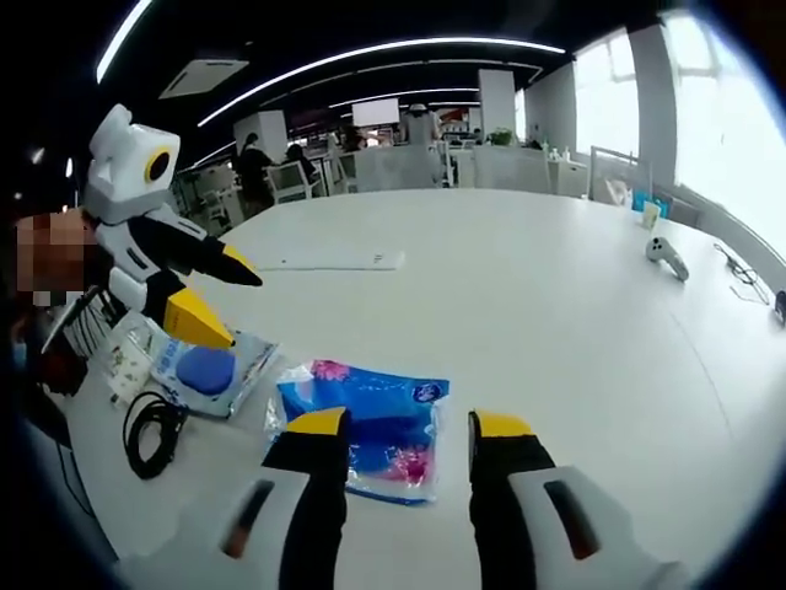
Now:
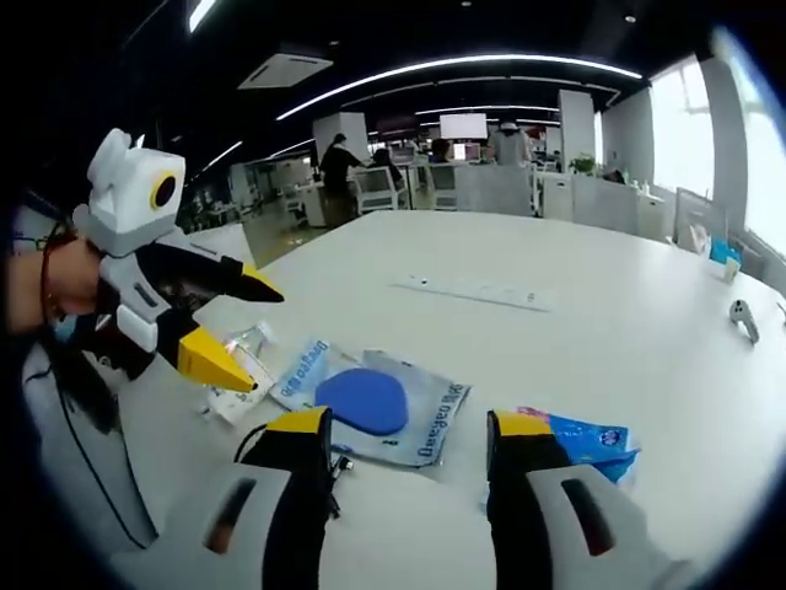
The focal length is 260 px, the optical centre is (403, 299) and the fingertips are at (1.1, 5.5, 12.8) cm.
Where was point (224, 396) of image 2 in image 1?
[116, 376]
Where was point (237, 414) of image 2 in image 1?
[128, 392]
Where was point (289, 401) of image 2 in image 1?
[161, 377]
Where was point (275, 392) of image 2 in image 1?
[153, 371]
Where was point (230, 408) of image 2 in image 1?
[122, 388]
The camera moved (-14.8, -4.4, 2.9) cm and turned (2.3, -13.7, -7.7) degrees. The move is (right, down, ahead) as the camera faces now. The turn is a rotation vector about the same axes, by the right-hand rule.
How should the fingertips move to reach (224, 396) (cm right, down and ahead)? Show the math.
Same point in image 1: (116, 376)
Lens distortion: too large to triangulate
Depth ≈ 22.4 cm
Right of the camera ≈ -20.0 cm
Down from the camera ≈ 10.8 cm
Offset = (right, down, depth) - fingertips = (-20.0, 10.8, 22.4) - (1.1, 5.5, 12.8) = (-21.1, 5.3, 9.6) cm
Between the fingers? no
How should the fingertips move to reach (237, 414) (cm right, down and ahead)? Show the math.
Same point in image 1: (128, 392)
Lens distortion: large, but it mostly cancels out here
With the camera's turn undone = (128, 392) rotated by (-2.3, 13.7, 7.7) degrees = (225, 358)
Shift in y = 358 - 414 = -56 px
Pixels from centre = 358 - 299 = 59 px
Depth = (focal length * move down - pixels from centre * move ahead) / shift = (260 * (-4.4) - 59 * 2.9) / (-56) = (-1144 - 171.1) / (-56) = -1315.1 / (-56) = 23.5 cm
Right of the camera ≈ -19.3 cm
Down from the camera ≈ 13.5 cm
Offset = (right, down, depth) - fingertips = (-19.3, 13.5, 23.5) - (1.1, 5.5, 12.8) = (-20.4, 8.0, 10.7) cm
Between the fingers? no
